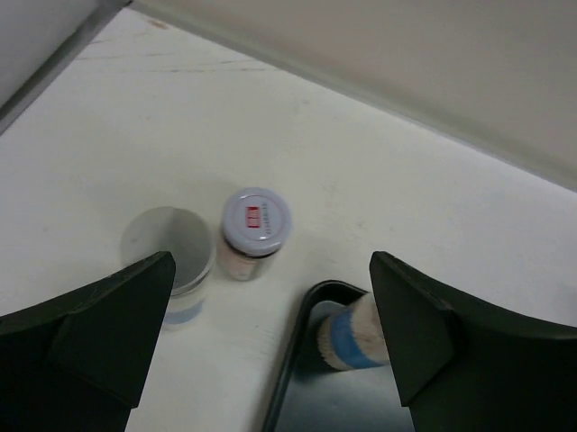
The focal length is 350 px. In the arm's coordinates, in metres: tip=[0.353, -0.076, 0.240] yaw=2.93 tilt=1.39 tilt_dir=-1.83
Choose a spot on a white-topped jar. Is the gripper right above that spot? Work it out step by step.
White-topped jar: pixel (257, 220)
Spot straight below the gripper: (217, 346)
Offset right in the picture ≈ 0.017 m
Offset up in the picture ≈ 0.089 m
Picture right, in the arm's axes = (cos(yaw), sin(yaw)) = (cos(2.93), sin(2.93)) = (-0.978, 0.210)
Picture up, in the arm's axes = (-sin(yaw), cos(yaw)) = (-0.210, -0.978)
Move = offset right × picture right + offset up × picture up = 0.017 × (-0.978, 0.210) + 0.089 × (-0.210, -0.978) = (-0.035, -0.083) m
Target = tip + move = (0.353, -0.076) + (-0.035, -0.083) = (0.318, -0.159) m
Distance to move = √((-0.035)² + (-0.083)²) = 0.090 m
Lined up (within 0.02 m)? 0.090 ≥ 0.02, so no
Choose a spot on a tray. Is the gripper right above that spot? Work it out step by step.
Tray: pixel (315, 398)
Spot straight below the gripper: (217, 346)
Offset right in the picture ≈ 0.099 m
Offset up in the picture ≈ -0.045 m
Picture right, in the arm's axes = (cos(yaw), sin(yaw)) = (cos(2.93), sin(2.93)) = (-0.978, 0.210)
Picture up, in the arm's axes = (-sin(yaw), cos(yaw)) = (-0.210, -0.978)
Move = offset right × picture right + offset up × picture up = 0.099 × (-0.978, 0.210) + (-0.045) × (-0.210, -0.978) = (-0.087, 0.065) m
Target = tip + move = (0.353, -0.076) + (-0.087, 0.065) = (0.266, -0.011) m
Distance to move = √((-0.087)² + 0.065²) = 0.109 m
Lined up (within 0.02 m)? 0.109 ≥ 0.02, so no
